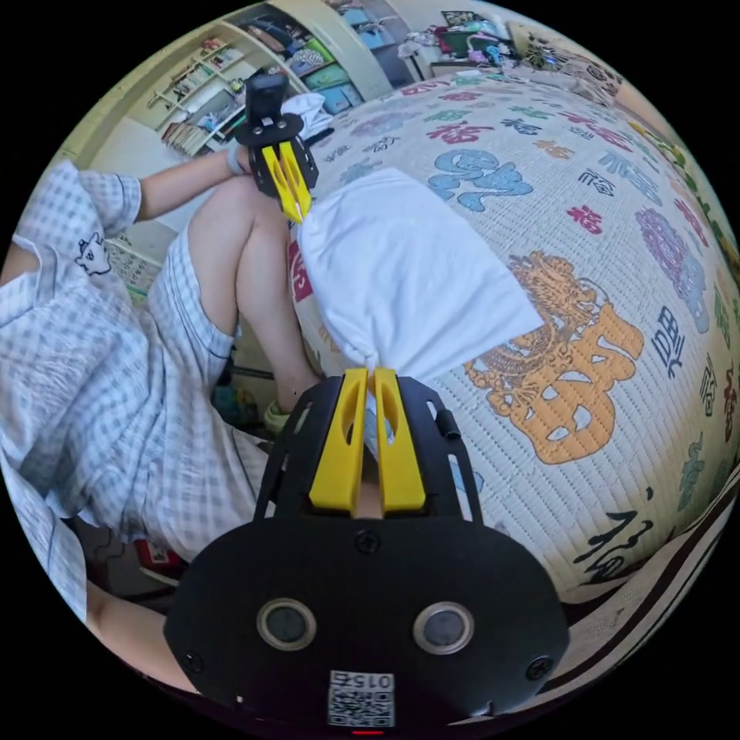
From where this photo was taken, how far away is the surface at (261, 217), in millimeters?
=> Approx. 264 millimeters
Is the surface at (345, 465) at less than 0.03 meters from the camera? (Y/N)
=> N
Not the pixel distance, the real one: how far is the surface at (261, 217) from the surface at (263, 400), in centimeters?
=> Approx. 84.3 centimeters
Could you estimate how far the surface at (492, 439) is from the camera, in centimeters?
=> Approx. 15.1 centimeters
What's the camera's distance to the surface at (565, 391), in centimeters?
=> Approx. 13.3 centimeters
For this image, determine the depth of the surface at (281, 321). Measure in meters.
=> Approx. 0.336 meters
